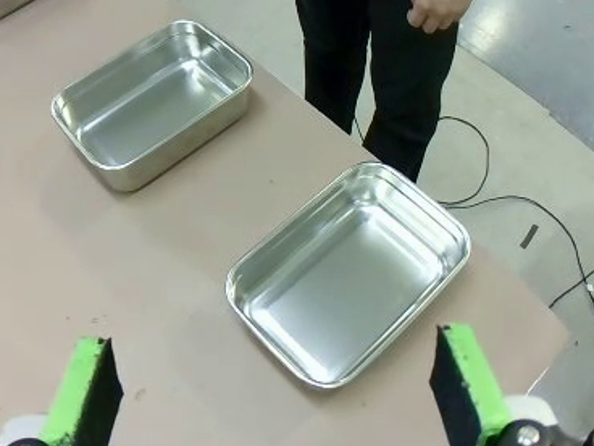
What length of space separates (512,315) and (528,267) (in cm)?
109.0

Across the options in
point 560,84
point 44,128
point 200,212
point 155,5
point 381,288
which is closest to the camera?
point 381,288

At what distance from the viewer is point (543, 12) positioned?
201.7 centimetres

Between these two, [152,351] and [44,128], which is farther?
[44,128]

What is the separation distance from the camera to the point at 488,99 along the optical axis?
1.79 m

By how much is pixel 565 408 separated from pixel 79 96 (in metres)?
1.30

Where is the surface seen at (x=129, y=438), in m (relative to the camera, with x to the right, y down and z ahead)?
(-0.131, 0.176, 0.438)

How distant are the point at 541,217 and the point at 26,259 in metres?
1.43

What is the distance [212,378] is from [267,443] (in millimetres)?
70

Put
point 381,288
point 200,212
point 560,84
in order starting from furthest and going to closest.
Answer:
point 560,84 > point 200,212 > point 381,288

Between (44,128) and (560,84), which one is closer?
(44,128)

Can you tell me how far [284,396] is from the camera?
0.46m

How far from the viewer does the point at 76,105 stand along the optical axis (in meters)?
0.56

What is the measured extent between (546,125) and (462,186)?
1.318 feet

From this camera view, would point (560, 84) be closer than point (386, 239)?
No

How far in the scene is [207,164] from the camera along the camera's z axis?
57.0 centimetres

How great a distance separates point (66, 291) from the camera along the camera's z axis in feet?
1.64

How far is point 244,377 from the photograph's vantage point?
0.47 metres

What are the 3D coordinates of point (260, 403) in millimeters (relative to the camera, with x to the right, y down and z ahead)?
(-28, 146, 457)

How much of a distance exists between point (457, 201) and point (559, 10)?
1048mm

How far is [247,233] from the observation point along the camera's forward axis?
0.53m

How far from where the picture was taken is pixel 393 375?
1.549ft

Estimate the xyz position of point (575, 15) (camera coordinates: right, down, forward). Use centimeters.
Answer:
(110.8, -78.6, 201.3)
